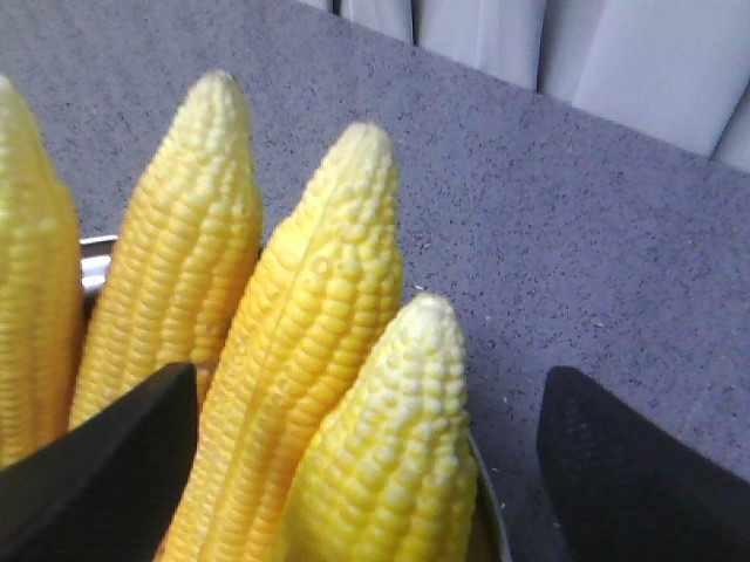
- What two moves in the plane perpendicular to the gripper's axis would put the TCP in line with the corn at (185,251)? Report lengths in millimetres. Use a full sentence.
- The move is 52 mm to the left and 16 mm up.
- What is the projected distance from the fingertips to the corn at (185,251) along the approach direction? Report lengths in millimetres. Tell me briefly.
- Still 53 mm.
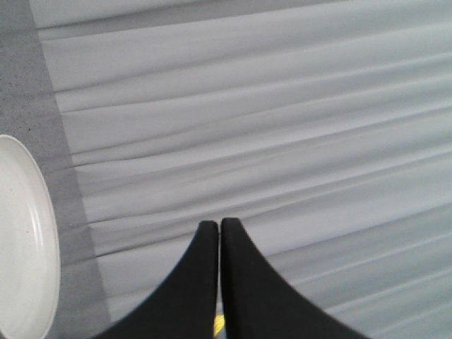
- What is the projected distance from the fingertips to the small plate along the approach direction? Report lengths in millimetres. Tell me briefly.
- Still 246 mm.
